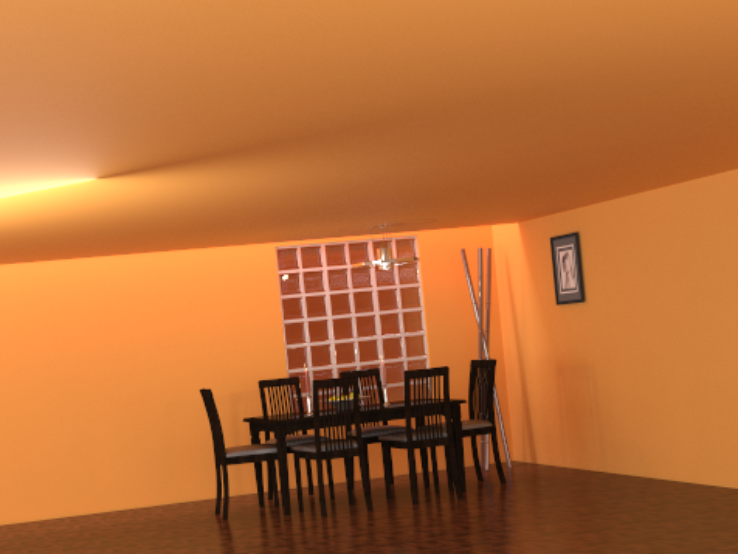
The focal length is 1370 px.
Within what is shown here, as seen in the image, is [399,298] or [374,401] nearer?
[374,401]

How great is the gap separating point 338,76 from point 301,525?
4.53 meters

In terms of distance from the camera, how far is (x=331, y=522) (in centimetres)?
774

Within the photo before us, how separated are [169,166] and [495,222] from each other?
4972 mm

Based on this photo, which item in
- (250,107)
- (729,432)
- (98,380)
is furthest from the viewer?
(98,380)

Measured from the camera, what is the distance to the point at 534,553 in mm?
6164

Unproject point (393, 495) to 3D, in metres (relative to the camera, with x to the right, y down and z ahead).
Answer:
(0.15, 1.39, 8.74)

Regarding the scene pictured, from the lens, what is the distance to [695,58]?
3.98m

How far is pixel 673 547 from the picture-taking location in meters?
6.04

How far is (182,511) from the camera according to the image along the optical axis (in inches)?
349

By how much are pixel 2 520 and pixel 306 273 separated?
2.74 metres

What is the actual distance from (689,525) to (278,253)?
4.05 m

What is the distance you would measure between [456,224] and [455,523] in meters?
2.71

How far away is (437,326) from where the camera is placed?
10.1 metres

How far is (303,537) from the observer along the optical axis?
7224 mm

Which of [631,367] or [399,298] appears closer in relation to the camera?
[631,367]

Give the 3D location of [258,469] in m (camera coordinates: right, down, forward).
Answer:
(-0.71, 1.23, 8.74)

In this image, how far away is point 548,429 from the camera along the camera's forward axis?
974 cm

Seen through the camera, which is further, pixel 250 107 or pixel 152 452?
pixel 152 452

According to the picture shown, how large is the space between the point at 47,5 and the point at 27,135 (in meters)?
1.45

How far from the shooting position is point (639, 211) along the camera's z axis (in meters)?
8.48

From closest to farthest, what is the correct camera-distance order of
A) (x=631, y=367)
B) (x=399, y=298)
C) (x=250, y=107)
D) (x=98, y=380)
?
(x=250, y=107) < (x=631, y=367) < (x=98, y=380) < (x=399, y=298)

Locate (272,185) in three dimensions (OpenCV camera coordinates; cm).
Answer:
(-42, -39, 591)
